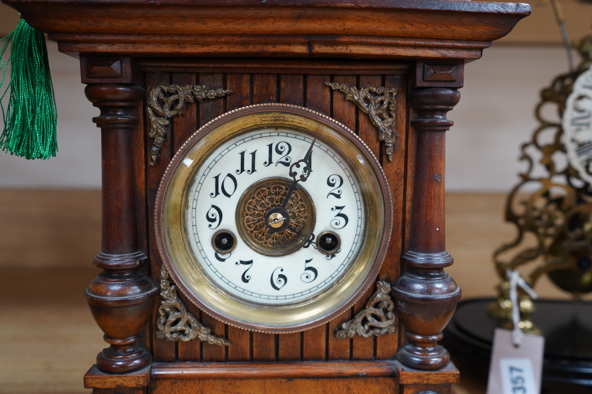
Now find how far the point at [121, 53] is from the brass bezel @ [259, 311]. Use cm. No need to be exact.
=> About 16cm.
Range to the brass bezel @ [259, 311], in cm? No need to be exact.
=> About 36cm.
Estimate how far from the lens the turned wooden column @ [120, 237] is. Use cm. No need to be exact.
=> About 34cm.
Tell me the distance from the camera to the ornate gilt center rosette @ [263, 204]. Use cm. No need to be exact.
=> About 36cm.
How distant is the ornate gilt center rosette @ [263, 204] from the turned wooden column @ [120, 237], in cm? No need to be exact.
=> About 8cm.
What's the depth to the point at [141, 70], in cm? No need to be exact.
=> About 35cm.
